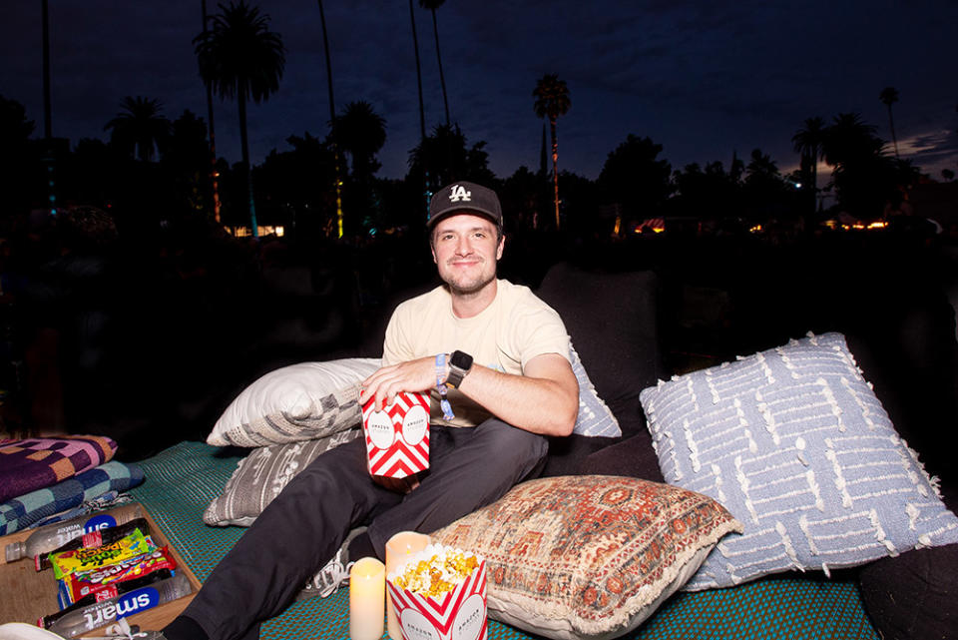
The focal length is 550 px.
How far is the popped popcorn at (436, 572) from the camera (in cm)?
141.2
